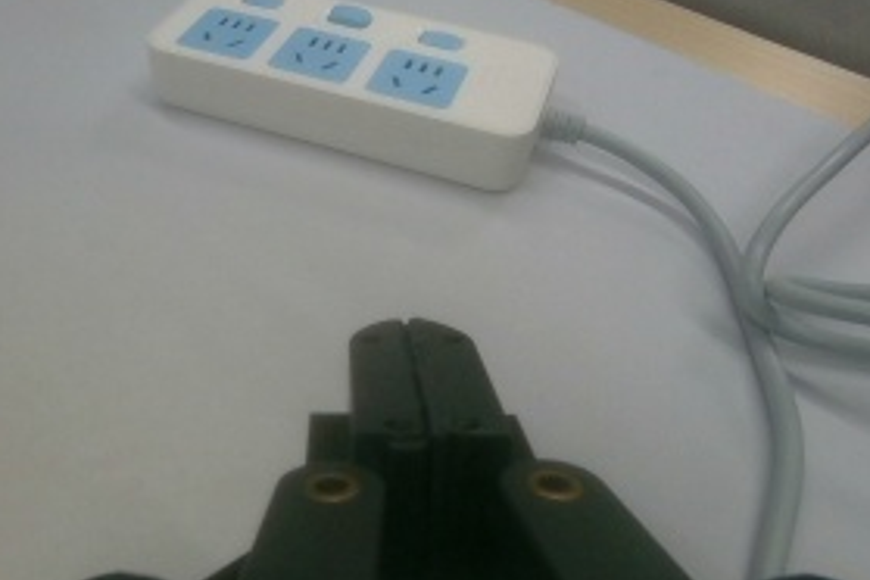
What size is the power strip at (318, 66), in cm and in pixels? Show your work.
Real size ≈ 16.5 cm
Opposite edges: (160, 25), (537, 124)
Size in pixels = √((537 − 160)² + (124 − 25)²) = 390 px
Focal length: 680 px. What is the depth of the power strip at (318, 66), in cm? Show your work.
Distance from the camera = focal length × real size / size in pixels = 680 × 16.5 / 390 = 28.8 cm
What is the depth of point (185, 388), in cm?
21.4
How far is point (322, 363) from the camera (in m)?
0.221
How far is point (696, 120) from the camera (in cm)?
31.2
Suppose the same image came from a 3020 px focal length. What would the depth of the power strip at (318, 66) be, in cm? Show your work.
Distance from the camera = focal length × real size / size in pixels = 3020 × 16.5 / 390 = 127.8 cm
